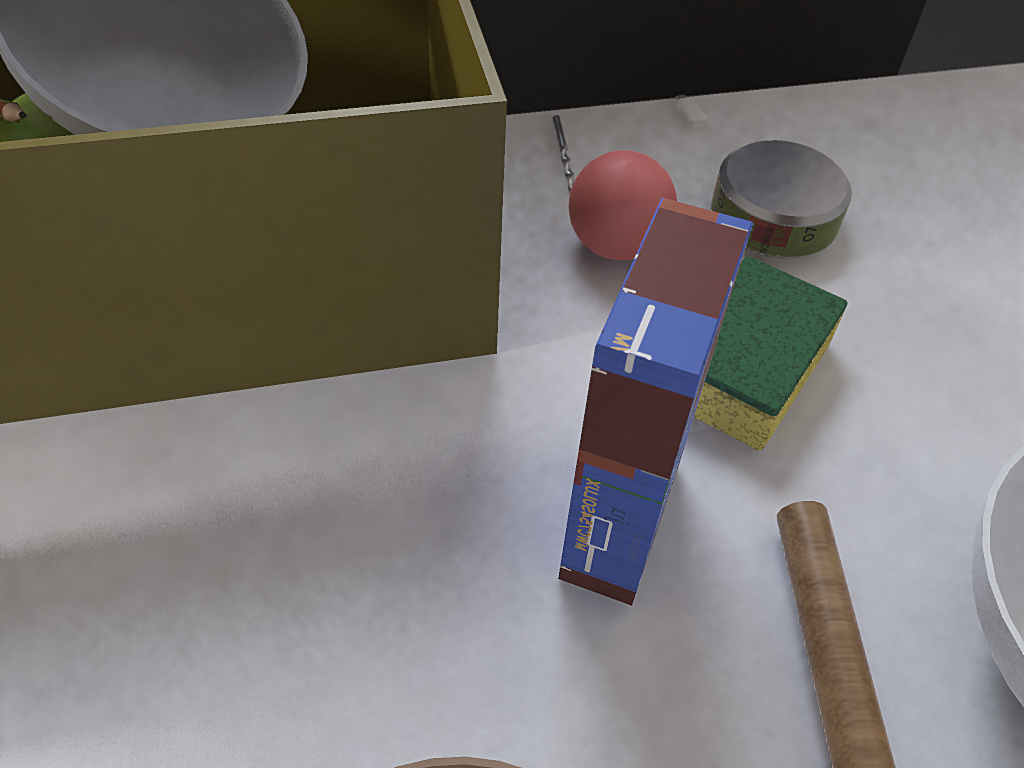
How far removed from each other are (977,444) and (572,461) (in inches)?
8.85

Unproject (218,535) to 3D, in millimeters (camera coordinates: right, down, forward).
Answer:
(-145, 75, 470)

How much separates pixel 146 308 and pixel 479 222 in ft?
0.555

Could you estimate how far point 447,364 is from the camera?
546 mm

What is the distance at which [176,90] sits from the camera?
19.41 inches

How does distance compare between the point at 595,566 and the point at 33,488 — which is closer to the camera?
the point at 595,566

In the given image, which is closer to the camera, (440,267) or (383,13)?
(440,267)

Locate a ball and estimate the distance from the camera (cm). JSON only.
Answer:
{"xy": [617, 202], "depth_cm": 55.7}

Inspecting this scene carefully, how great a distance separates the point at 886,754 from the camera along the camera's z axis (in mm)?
391

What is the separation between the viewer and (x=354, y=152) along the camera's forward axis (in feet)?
1.394

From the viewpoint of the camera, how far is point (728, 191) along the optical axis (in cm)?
60.4

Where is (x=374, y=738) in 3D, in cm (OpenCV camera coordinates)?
(-5.9, 15.3, 41.1)

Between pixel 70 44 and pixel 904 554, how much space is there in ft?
1.607

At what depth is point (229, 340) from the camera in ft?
1.632

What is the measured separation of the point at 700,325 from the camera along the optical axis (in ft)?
1.107

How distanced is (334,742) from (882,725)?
0.763ft

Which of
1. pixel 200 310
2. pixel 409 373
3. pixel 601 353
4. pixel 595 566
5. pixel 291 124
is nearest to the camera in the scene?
pixel 601 353

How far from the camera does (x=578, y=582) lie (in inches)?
17.98
